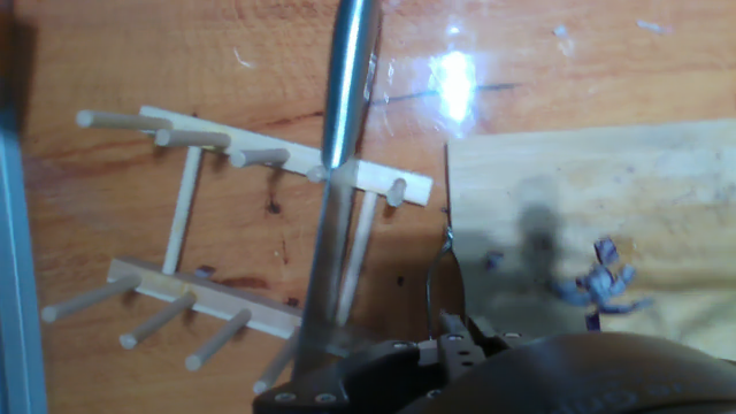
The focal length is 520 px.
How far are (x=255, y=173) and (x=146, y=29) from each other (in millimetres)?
130

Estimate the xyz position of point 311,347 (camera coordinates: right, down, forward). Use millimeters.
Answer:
(-40, 86, 322)

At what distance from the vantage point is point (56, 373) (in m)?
0.412

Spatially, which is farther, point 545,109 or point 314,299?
point 545,109

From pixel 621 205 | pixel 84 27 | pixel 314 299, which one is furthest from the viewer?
pixel 84 27

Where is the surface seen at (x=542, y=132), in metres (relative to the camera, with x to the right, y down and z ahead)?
(0.113, -0.052, 0.353)

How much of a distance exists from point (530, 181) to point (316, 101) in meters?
0.162

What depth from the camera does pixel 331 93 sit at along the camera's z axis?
0.277m

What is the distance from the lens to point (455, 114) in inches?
14.67

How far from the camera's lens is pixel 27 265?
40.6 cm

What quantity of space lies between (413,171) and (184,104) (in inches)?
6.93

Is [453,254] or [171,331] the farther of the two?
[171,331]

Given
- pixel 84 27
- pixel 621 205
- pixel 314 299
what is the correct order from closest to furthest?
pixel 314 299 → pixel 621 205 → pixel 84 27

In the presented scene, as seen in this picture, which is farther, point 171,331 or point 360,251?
point 171,331

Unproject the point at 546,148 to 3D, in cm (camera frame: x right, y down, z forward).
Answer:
(11.6, -4.1, 35.3)

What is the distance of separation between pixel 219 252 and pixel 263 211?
47 mm

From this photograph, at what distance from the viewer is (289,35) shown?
1.229 feet

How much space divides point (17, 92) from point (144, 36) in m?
0.109

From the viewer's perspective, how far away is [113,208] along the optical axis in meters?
0.397

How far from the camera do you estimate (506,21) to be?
364mm

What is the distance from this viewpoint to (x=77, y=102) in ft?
1.282

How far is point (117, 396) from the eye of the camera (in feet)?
1.347

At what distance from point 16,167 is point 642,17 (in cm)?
47.0
